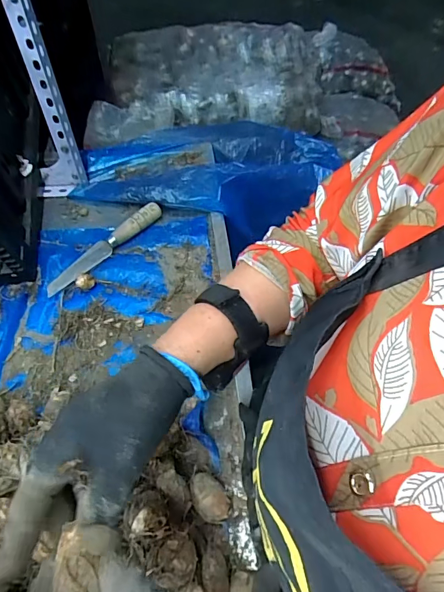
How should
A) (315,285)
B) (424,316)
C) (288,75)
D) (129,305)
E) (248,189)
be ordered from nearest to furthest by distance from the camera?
(424,316), (315,285), (129,305), (248,189), (288,75)

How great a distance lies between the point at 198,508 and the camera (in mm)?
416

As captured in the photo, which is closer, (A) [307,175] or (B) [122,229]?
(B) [122,229]

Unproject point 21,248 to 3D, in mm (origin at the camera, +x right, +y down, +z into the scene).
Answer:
(-273, -65, 556)

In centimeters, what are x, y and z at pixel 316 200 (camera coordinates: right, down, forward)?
(8.0, -8.1, 34.6)

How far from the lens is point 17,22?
0.507 m

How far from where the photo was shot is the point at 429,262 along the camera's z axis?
189 millimetres

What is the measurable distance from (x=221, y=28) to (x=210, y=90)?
25.9cm

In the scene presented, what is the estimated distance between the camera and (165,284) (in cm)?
59.2

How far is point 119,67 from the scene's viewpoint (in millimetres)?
1225

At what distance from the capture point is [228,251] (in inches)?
23.85

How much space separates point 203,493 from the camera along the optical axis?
420 mm

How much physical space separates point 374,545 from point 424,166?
0.194 m

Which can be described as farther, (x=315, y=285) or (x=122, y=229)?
(x=122, y=229)

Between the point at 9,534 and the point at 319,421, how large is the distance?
201 millimetres

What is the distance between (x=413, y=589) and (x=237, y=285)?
22.3cm

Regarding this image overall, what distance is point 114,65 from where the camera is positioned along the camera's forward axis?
1232 millimetres

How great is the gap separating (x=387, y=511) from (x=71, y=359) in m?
0.436

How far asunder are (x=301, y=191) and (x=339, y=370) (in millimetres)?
534

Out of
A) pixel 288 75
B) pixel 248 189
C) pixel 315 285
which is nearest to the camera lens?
pixel 315 285

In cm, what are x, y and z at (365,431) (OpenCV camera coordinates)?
(7.0, 6.6, 19.9)

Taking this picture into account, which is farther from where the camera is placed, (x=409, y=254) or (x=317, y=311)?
(x=317, y=311)

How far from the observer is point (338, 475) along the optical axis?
207 mm
